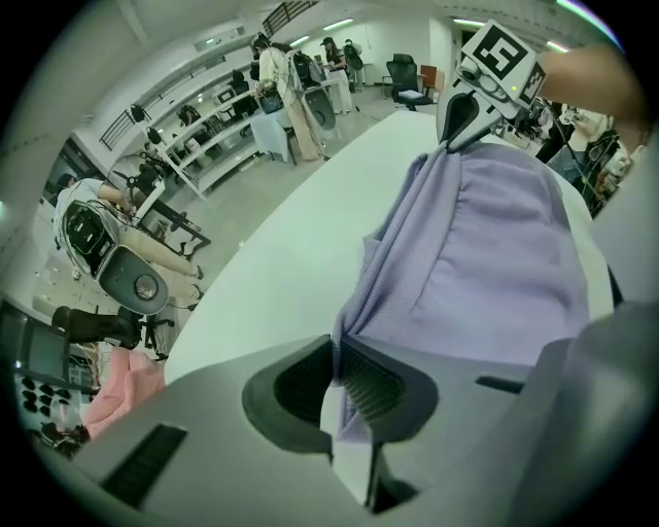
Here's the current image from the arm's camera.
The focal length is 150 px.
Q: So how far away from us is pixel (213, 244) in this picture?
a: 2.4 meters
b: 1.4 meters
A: b
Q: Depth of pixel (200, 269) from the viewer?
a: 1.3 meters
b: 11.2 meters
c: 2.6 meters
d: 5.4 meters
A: a
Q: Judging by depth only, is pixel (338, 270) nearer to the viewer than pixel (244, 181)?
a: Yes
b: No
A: a
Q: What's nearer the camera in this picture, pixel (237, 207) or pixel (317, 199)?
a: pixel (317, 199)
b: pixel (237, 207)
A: a
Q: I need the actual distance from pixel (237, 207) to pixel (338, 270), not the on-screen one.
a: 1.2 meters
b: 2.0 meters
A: b
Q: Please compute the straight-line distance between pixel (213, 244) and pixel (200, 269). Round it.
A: 0.3 meters.
